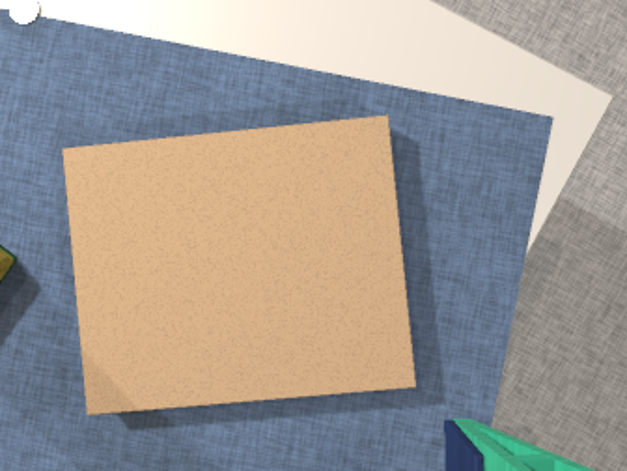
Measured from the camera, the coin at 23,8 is 43.0 cm away.
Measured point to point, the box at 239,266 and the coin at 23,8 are 25.2 cm apart.
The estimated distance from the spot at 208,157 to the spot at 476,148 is 19.6 cm.
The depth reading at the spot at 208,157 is 41.4 cm.
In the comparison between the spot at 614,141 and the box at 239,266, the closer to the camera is the box at 239,266.
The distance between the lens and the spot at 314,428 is 47.4 cm.
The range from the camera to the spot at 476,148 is 46.3 cm.
